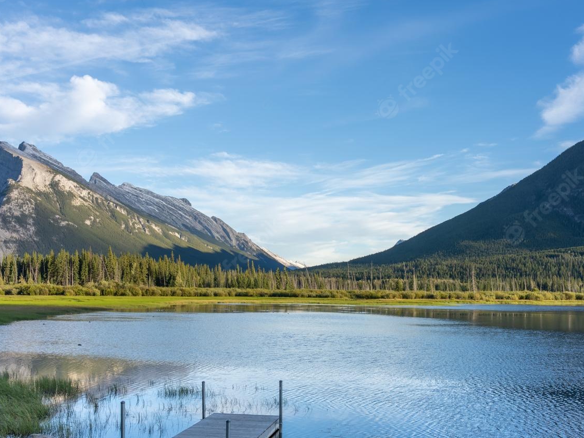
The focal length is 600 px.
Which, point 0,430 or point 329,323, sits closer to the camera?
point 0,430

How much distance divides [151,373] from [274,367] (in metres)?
7.81

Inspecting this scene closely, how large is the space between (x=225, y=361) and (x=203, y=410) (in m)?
18.2

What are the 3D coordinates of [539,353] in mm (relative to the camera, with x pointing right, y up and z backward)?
(19396, -10646, -45646)

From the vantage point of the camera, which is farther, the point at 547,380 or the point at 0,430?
the point at 547,380

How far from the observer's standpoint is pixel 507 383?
3290 centimetres

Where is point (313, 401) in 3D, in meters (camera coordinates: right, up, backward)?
(1.03, -8.64, -27.36)

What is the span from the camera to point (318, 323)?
7594cm

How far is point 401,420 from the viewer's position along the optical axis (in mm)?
23650

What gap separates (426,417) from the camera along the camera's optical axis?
24.2 m

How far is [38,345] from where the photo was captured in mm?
47442

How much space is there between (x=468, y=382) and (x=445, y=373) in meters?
3.17

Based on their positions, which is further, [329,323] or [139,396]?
[329,323]

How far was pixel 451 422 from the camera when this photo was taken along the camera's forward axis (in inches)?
925

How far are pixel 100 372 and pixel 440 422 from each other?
20.4m

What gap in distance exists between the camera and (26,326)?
6467 centimetres

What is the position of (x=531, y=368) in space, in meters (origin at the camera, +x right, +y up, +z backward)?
(15.73, -9.89, -38.25)

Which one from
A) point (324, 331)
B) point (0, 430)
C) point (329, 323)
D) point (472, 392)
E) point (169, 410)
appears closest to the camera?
point (0, 430)

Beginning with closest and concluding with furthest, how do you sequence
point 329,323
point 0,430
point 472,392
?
1. point 0,430
2. point 472,392
3. point 329,323

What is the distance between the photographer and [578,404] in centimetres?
2686

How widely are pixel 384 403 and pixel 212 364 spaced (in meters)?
15.4

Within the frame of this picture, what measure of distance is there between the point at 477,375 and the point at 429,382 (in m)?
4.63

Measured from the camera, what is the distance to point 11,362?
122ft
